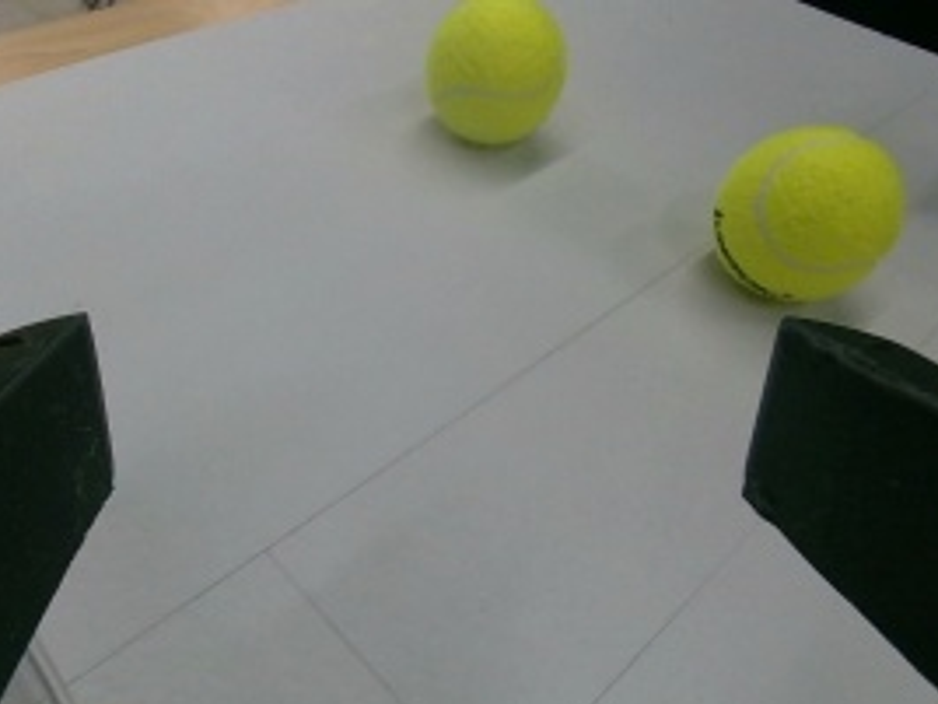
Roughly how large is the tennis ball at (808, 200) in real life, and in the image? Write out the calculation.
Actual span ~ 6.3 cm
Opposite edges: (808, 127), (808, 299)
Apparent span = 299 - 127 = 172 px
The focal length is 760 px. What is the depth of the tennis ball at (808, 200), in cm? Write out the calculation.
Depth = focal length * actual span / apparent span = 760 * 6.3 / 172 = 27.8 cm
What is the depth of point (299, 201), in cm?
33.1
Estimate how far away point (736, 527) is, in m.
0.239
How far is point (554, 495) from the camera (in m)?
0.241
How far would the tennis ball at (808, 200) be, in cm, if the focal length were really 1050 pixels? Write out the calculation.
Depth = focal length * actual span / apparent span = 1050 * 6.3 / 172 = 38.5 cm
